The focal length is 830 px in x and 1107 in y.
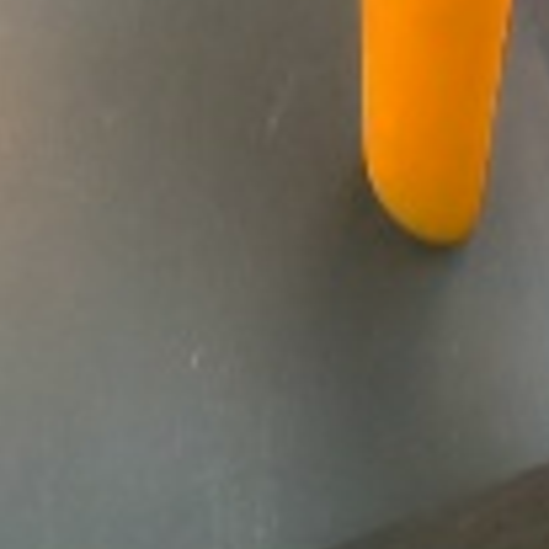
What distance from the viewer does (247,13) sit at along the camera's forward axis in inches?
9.37

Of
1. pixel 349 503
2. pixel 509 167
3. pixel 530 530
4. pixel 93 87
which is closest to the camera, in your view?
pixel 530 530

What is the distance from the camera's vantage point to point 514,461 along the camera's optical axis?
189mm

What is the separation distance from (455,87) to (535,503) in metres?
0.065

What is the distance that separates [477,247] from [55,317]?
10.4 cm

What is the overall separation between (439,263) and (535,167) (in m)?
0.033

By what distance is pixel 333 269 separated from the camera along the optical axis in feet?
0.688

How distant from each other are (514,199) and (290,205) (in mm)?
58

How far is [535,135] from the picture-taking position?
214 mm

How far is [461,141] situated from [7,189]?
12.1cm

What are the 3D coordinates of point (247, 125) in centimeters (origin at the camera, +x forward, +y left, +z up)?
(22.6, 0.7, 3.0)

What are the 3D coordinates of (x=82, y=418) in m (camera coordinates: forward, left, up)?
(0.206, 0.043, -0.024)

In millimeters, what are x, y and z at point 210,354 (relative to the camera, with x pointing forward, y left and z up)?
(207, 15, -14)

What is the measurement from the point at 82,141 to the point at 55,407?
55 millimetres

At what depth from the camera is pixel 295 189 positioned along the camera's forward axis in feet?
0.716

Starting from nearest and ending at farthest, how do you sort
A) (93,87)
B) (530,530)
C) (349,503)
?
(530,530)
(349,503)
(93,87)

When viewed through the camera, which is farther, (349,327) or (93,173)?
(93,173)

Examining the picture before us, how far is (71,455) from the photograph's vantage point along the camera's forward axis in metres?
0.203

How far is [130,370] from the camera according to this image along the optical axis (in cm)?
20.8

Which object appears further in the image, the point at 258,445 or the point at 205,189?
the point at 205,189

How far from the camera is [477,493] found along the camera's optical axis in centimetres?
18.8

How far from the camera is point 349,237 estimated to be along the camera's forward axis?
0.696 feet

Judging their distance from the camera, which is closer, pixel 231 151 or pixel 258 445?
pixel 258 445
